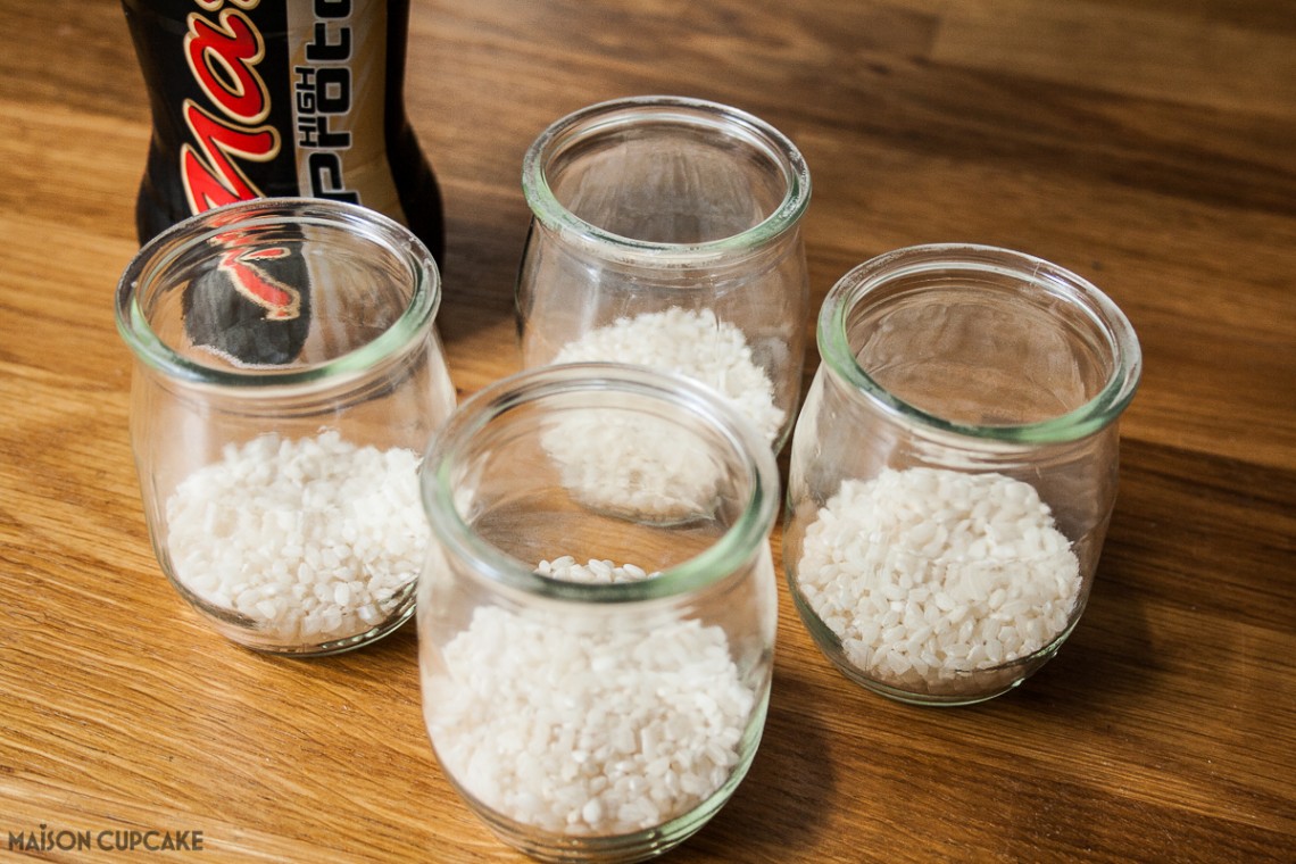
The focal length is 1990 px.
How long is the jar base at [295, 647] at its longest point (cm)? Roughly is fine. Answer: 5 centimeters
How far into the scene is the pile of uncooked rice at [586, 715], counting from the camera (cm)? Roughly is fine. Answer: 37 centimeters
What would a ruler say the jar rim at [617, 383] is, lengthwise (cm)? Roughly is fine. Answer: 7 centimeters
